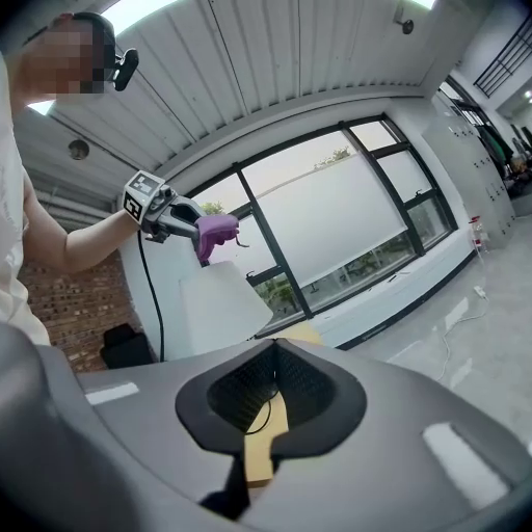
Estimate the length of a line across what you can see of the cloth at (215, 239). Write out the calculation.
True span ~ 7.0 cm
Edges: (198, 240), (232, 239)
Span in pixels = sqrt((232 - 198)**2 + (240 - 239)**2) = 34 px
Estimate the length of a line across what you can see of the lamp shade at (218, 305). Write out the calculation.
True span ~ 16.6 cm
Edges: (186, 317), (256, 292)
Span in pixels = sqrt((256 - 186)**2 + (317 - 292)**2) = 74 px
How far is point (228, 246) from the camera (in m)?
1.895
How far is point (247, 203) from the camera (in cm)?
184.0
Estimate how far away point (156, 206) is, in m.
0.270
